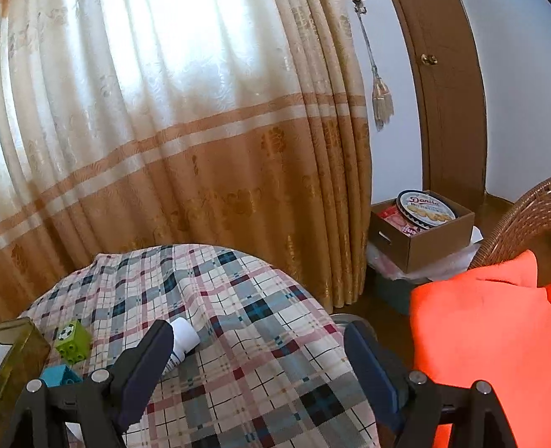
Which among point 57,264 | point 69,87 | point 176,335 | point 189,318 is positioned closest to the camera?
point 176,335

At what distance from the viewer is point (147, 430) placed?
0.416 feet

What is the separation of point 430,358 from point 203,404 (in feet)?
0.902

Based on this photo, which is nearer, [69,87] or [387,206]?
[69,87]

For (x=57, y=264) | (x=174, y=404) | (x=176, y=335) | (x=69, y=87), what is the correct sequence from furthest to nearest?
(x=57, y=264)
(x=69, y=87)
(x=176, y=335)
(x=174, y=404)

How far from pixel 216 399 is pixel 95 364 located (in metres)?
0.156

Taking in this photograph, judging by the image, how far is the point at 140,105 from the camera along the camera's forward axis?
1.607ft

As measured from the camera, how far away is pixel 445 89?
89.6cm

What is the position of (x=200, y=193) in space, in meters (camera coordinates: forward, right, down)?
(0.602, -0.181, -0.077)

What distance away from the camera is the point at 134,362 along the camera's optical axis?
0.070 metres

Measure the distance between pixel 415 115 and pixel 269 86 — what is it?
2.392ft

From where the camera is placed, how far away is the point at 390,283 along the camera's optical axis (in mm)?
820

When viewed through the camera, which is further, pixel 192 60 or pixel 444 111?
pixel 444 111

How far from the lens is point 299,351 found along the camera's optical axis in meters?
0.172

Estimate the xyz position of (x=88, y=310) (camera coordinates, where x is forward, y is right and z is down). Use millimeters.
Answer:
(272, -259, 113)

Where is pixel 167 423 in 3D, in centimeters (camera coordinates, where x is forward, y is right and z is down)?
(13.3, -7.7, 14.4)

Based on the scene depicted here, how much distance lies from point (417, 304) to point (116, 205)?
61.9 cm

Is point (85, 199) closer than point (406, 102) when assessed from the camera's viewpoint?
Yes

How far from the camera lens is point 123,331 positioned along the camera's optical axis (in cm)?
23.4

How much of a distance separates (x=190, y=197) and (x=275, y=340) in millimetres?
470

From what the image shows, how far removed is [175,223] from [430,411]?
2.039 feet

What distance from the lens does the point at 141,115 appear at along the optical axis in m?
0.494

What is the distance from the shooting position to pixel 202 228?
0.615 metres
